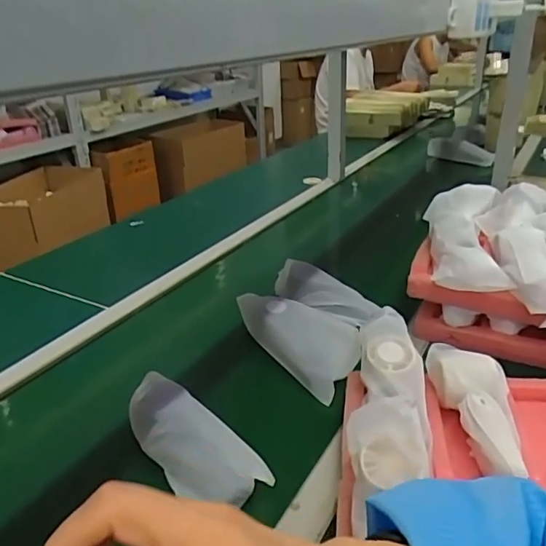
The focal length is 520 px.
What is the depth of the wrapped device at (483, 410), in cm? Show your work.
Opposite edges: (453, 347), (510, 475)
True span ~ 14.9 cm
Span in the image = sqrt((510 - 453)**2 + (475 - 347)**2) = 140 px
Depth = focal length * true span / span in the image = 520 * 14.9 / 140 = 55.3 cm
